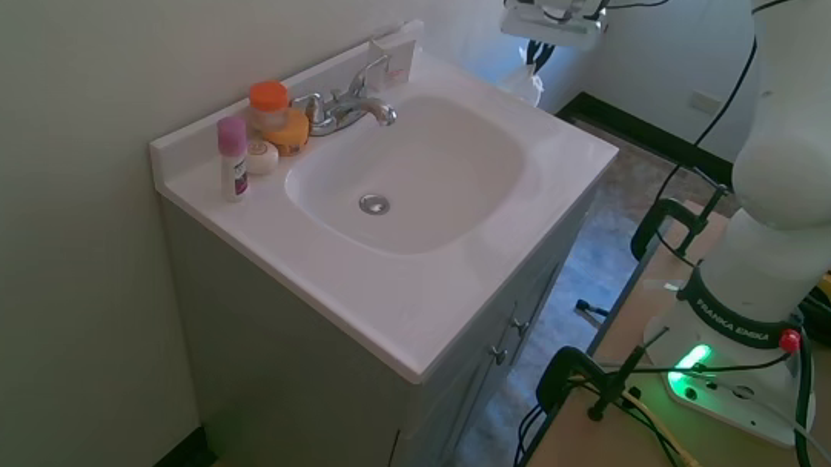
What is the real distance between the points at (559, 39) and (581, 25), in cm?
4.8
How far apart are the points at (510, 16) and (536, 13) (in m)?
0.05
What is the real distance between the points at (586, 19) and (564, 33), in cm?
5.6
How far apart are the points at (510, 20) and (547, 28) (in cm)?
7.5
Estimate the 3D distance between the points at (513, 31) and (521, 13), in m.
0.04
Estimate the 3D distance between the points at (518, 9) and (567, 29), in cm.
10.8
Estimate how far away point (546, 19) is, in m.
1.19
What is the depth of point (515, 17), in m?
1.19
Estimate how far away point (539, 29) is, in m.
1.21
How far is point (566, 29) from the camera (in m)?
1.20
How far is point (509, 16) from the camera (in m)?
1.19
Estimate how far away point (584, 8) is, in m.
1.03
